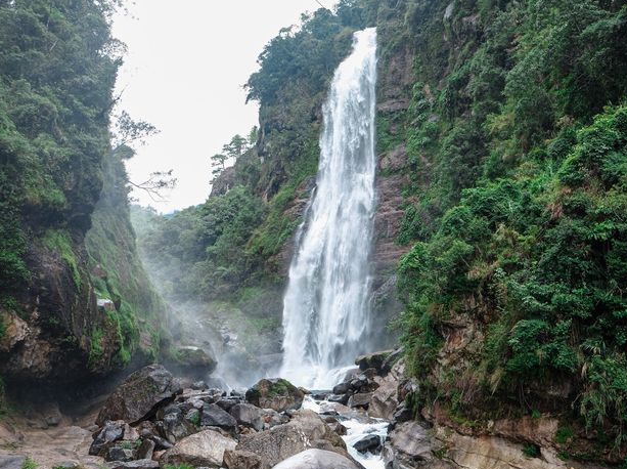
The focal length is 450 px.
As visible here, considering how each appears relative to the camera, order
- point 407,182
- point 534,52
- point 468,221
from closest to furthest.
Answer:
point 468,221
point 534,52
point 407,182

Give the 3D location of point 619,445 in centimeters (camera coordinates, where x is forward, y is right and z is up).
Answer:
(695, 467, -322)

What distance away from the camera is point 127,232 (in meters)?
29.2

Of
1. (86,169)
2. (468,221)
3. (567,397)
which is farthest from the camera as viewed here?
(86,169)

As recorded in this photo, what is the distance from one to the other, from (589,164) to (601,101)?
4695mm

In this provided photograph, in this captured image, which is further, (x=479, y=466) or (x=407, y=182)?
(x=407, y=182)

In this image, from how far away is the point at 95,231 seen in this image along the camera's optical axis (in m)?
24.0

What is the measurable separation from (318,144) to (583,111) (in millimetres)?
27447

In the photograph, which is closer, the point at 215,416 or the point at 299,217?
the point at 215,416

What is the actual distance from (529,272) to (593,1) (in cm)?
902

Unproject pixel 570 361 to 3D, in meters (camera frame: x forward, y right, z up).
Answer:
(7.72, 4.35, -2.16)

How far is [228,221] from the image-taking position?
146 ft

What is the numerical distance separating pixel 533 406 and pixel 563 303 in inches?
76.5

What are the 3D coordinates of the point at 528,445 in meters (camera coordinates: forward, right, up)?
(8.13, 3.84, -3.78)

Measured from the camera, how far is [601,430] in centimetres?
725

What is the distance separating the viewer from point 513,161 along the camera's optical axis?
16447mm

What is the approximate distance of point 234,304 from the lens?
35934mm

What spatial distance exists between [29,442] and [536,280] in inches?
503

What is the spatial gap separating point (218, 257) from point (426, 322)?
31468 mm

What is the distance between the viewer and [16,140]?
14.3 meters

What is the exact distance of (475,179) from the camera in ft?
64.9

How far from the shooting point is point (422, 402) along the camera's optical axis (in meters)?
11.3

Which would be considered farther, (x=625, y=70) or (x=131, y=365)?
(x=131, y=365)
